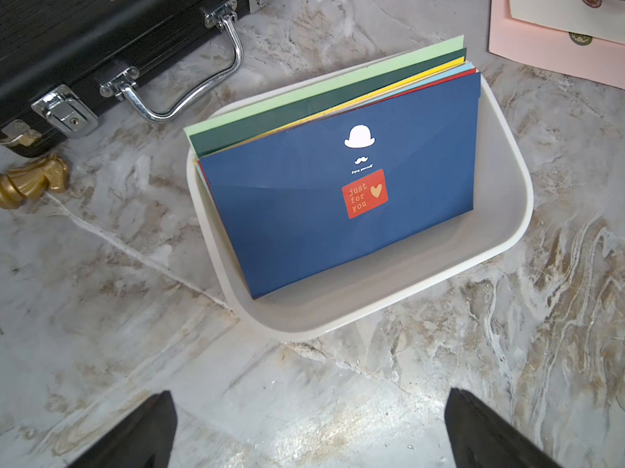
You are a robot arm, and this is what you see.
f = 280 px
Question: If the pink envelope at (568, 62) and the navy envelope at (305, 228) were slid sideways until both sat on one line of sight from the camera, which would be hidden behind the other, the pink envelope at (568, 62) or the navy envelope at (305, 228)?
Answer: the pink envelope

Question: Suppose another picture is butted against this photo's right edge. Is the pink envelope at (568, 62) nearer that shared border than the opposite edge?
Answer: yes

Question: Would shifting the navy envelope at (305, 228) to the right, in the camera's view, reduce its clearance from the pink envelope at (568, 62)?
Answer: yes

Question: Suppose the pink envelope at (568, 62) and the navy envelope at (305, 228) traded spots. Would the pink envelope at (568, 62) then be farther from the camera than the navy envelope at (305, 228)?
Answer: no

